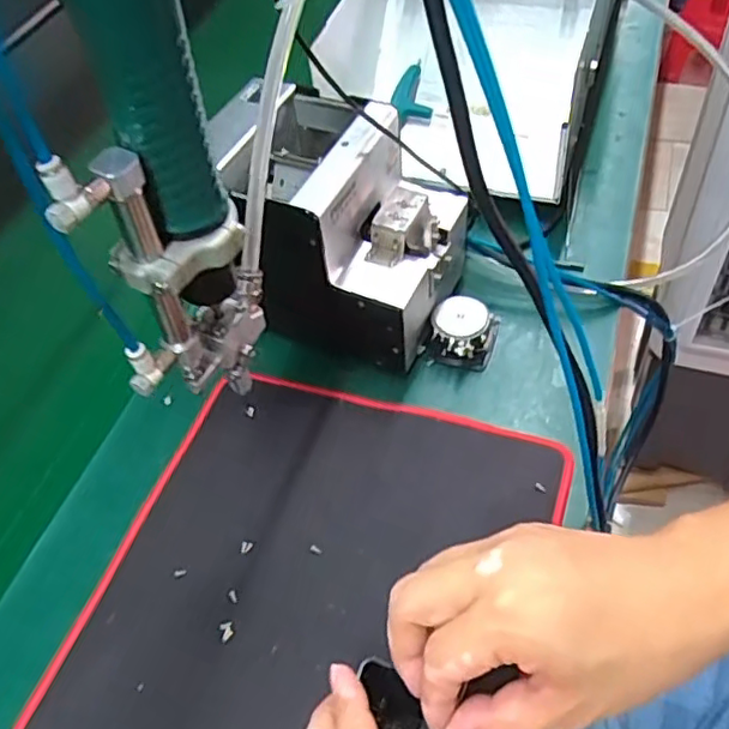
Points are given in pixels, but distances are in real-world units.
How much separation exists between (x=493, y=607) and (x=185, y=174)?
214mm

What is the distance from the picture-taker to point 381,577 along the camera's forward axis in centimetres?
43.3

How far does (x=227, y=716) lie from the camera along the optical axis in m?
0.39

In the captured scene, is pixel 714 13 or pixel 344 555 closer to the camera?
pixel 344 555

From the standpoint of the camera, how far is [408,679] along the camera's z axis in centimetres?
33.4

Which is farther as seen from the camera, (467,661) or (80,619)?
(80,619)

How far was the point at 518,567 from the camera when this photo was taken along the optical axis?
30.3 centimetres

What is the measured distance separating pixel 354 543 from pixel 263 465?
88mm

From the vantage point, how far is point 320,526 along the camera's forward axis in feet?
1.49

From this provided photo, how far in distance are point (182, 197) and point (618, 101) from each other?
591 millimetres

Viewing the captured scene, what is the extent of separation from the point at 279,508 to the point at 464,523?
122 mm

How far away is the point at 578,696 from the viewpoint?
0.29m

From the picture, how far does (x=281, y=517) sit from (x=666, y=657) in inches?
9.87

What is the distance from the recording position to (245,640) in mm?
413

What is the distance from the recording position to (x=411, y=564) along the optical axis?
439 mm

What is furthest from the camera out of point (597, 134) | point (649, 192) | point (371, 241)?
point (649, 192)

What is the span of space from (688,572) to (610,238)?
35.7 cm

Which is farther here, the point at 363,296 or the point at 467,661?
the point at 363,296

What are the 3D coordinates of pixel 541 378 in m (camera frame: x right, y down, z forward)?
(0.128, 0.010, 0.504)

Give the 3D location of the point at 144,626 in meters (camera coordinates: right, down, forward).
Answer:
(-0.134, 0.160, 0.424)

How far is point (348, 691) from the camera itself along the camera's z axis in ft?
1.07

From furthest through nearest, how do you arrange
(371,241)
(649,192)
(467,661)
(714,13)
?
(714,13)
(649,192)
(371,241)
(467,661)

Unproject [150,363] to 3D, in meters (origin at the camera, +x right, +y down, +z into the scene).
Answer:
(-0.093, 0.000, 0.301)
